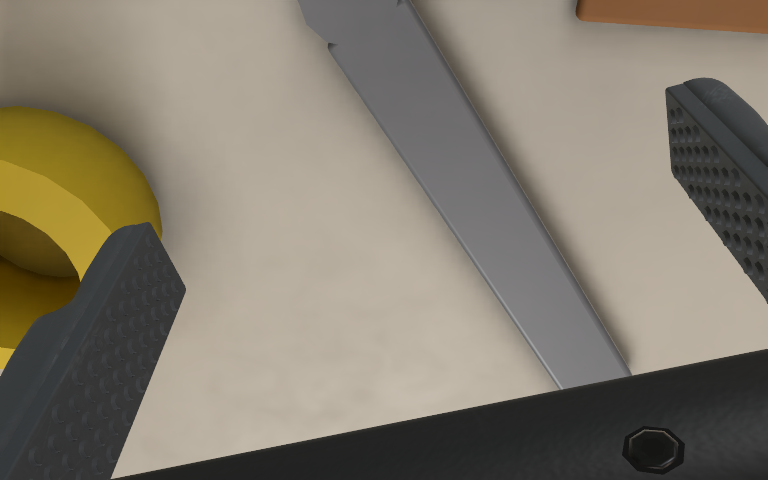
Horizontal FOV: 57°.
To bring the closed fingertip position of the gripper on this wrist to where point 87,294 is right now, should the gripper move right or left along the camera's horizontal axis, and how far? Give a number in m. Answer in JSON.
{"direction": "left", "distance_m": 0.061}

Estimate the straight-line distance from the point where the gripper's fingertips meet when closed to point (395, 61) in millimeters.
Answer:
123

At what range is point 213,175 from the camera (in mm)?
296

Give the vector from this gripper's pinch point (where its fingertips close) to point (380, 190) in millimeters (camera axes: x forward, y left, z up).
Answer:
(149, 6, 12)

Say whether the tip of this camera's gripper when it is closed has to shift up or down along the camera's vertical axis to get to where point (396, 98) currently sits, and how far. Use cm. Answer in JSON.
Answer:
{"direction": "up", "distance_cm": 4.5}

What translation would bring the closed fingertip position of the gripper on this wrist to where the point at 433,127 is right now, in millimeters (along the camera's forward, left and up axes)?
(123, -15, 35)

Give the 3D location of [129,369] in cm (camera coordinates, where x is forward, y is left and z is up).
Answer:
(13.2, 4.8, -2.4)

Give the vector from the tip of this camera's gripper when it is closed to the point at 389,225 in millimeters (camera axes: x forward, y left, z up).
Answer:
(158, 2, -3)

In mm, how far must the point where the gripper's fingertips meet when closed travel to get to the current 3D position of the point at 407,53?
123

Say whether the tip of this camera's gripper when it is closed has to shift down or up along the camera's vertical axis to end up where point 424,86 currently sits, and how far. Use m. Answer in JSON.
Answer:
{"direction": "up", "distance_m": 0.049}

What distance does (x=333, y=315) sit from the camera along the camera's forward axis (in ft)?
1.105

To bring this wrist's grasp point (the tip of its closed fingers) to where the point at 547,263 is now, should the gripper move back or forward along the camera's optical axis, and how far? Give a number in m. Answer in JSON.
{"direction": "forward", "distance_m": 0.158}

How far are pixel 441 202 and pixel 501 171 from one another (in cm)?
2.8

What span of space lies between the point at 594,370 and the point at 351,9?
20.7 centimetres

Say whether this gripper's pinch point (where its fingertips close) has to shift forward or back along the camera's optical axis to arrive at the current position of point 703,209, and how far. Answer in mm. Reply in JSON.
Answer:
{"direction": "back", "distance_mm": 22}

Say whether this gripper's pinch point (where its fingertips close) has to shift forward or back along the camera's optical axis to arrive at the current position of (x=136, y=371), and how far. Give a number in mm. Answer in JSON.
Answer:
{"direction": "back", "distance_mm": 18}

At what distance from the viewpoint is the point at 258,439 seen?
0.381 m

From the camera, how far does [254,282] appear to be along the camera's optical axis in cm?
32.6

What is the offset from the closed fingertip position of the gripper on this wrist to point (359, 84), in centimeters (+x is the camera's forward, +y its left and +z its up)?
(11.3, 1.4, 4.9)

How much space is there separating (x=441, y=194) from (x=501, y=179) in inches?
0.99
